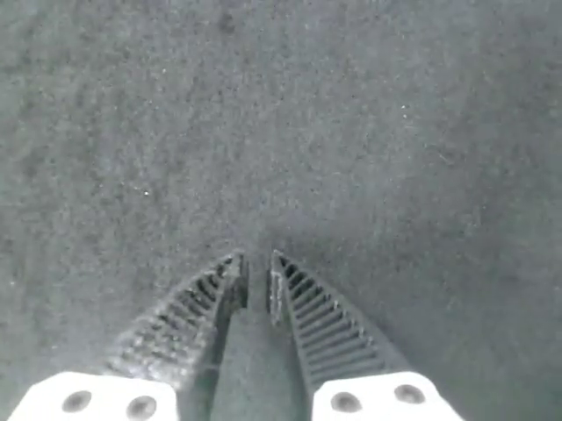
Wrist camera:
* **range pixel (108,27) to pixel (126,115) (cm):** 3.4
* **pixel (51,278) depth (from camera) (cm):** 13.9
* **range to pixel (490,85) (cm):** 14.2
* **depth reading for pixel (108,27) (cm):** 14.7
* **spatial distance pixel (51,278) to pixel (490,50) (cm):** 17.4
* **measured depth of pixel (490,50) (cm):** 14.3
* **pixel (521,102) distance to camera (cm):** 14.1
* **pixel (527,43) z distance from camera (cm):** 14.2
